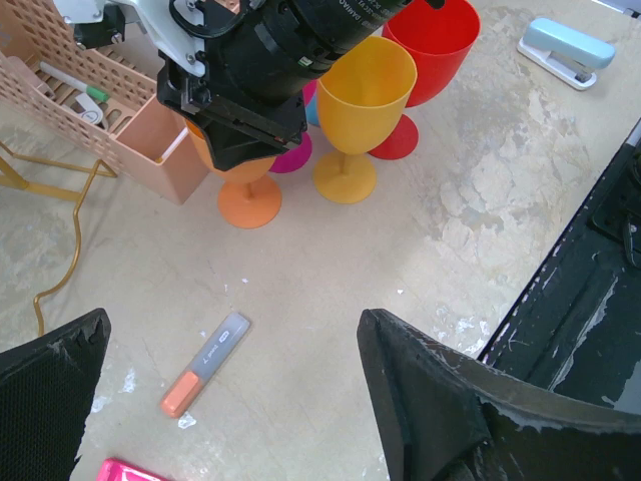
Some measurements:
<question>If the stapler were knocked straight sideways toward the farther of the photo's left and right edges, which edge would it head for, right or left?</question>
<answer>left</answer>
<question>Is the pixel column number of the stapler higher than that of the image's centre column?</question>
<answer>yes</answer>
